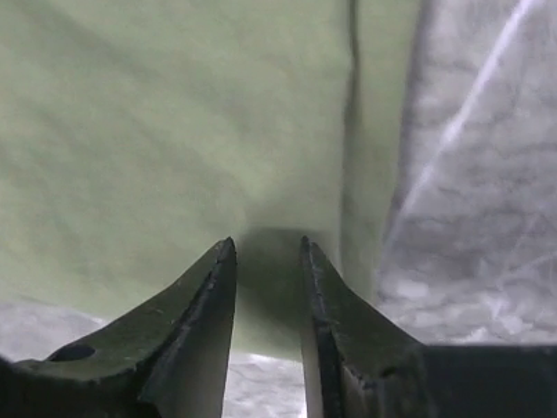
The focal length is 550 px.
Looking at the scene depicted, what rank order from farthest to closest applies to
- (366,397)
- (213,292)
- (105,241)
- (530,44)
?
(105,241) → (530,44) → (213,292) → (366,397)

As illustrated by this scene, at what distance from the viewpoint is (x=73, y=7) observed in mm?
172

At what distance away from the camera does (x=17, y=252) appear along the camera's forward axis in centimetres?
21.0

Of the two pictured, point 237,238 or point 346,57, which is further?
point 237,238

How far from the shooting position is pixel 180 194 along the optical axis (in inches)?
7.23

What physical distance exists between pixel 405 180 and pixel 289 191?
0.04 metres

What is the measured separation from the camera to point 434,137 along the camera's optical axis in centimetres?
15.7

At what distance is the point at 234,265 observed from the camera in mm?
160

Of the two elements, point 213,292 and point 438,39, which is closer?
point 213,292

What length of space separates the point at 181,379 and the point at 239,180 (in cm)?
9.7

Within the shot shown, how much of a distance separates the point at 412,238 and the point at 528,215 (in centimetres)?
3.4

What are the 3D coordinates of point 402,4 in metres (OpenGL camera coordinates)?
(0.034, 0.055, -0.144)

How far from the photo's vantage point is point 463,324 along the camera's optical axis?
0.17 metres

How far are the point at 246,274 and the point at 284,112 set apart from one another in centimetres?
5.5

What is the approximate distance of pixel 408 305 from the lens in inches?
7.01

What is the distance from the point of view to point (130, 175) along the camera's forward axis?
18.7cm

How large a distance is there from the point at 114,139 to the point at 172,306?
0.336 ft

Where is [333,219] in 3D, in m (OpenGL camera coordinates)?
(0.017, -0.003, -0.170)

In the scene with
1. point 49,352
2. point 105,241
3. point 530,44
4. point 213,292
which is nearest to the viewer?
point 213,292

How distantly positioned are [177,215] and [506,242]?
10.6cm

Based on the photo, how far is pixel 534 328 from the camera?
0.17 m

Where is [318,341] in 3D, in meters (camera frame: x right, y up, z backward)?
(0.006, -0.021, -0.086)
